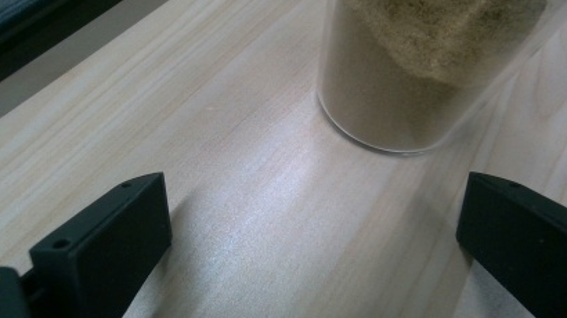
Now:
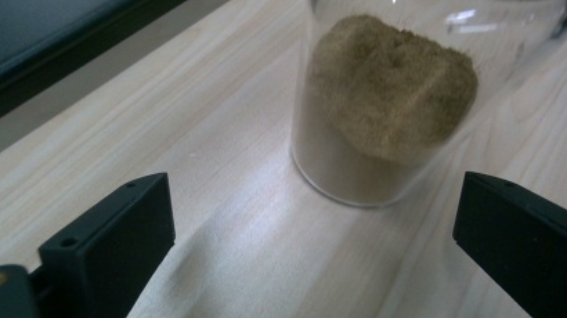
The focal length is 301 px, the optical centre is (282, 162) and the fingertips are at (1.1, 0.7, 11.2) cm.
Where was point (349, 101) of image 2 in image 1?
[391, 22]
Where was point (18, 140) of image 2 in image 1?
[25, 100]
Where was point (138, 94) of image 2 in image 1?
[149, 49]
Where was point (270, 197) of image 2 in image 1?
[298, 147]
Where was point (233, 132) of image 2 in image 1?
[252, 83]
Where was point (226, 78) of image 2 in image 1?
[241, 28]
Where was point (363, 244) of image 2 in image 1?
[402, 196]
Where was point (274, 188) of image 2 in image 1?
[302, 138]
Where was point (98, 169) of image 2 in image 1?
[110, 126]
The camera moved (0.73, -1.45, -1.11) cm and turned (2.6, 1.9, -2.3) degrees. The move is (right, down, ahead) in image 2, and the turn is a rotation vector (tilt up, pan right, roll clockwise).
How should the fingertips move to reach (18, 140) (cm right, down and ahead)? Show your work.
In image 1: (25, 100)
Lens distortion: small
Without the rotation = (25, 100) rotated by (-2.6, -1.9, 2.3) degrees = (12, 102)
Shift in y = 102 - 140 = -38 px
Pixels from centre = 102 - 162 = -60 px
Depth = (focal length · move down - pixels from centre · move ahead) / shift = (301 · (-1.45) - (-60) · (-1.11)) / (-38) = (-436.45 - 66.6) / (-38) = -503.05 / (-38) = 13.2 cm
Right of the camera = (x - centre x) · depth / focal length = (18 - 282) · 13.2 / 301 = -11.6 cm
Down from the camera = (y - centre y) · depth / focal length = (140 - 162) · 13.2 / 301 = -1.0 cm
From the fingertips = (right, down, depth) - fingertips = (-11.6, -1.0, 13.2) - (1.1, 0.7, 11.2) = (-12.7, -1.7, 2.0) cm
Between the fingers? no
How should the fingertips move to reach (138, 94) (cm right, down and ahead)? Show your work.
In image 1: (149, 49)
Lens distortion: small
Without the rotation = (149, 49) rotated by (-2.6, -1.9, 2.3) degrees = (144, 57)
Shift in y = 57 - 94 = -37 px
Pixels from centre = 57 - 162 = -105 px
Depth = (focal length · move down - pixels from centre · move ahead) / shift = (301 · (-1.45) - (-105) · (-1.11)) / (-37) = (-436.45 - 116.55) / (-37) = -553 / (-37) = 14.9 cm
Right of the camera = (x - centre x) · depth / focal length = (138 - 282) · 14.9 / 301 = -7.1 cm
Down from the camera = (y - centre y) · depth / focal length = (94 - 162) · 14.9 / 301 = -3.4 cm
From the fingertips = (right, down, depth) - fingertips = (-7.1, -3.4, 14.9) - (1.1, 0.7, 11.2) = (-8.2, -4.1, 3.7) cm
Between the fingers? no
